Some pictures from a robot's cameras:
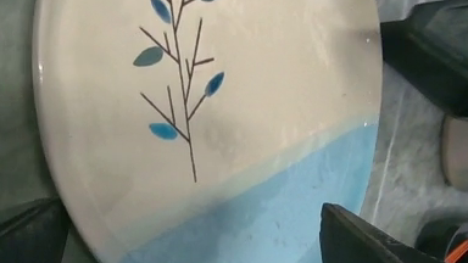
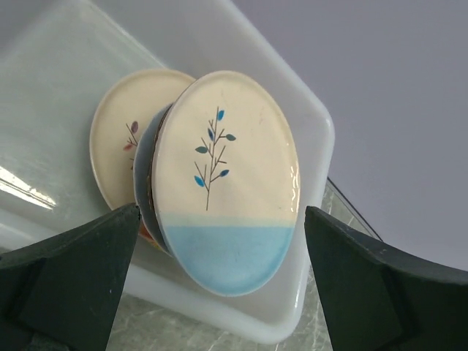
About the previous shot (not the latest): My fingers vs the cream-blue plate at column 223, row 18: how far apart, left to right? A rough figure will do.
right: 11 millimeters

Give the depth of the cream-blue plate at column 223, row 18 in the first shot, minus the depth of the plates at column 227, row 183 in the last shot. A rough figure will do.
-72 millimeters

